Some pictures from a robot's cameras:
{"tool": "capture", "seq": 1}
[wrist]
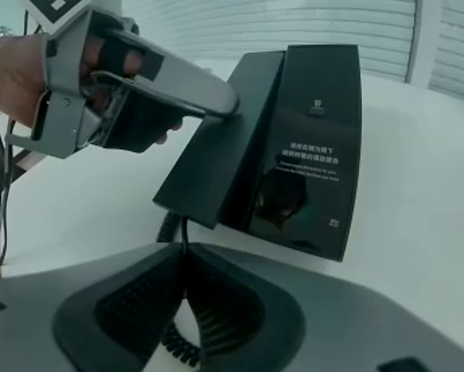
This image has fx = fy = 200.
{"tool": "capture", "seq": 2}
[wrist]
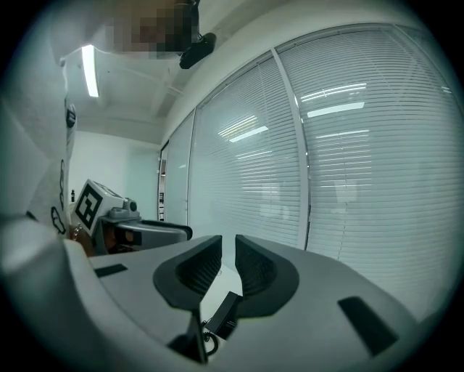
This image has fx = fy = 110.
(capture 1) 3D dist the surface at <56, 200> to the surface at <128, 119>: 21.9 cm.
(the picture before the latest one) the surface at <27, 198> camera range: 25.2 cm.
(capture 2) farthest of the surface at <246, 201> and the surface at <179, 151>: The surface at <179, 151>.
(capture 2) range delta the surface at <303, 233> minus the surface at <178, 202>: -90.1 cm.
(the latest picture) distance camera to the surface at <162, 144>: 243.6 cm.
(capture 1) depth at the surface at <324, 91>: 15.4 cm.
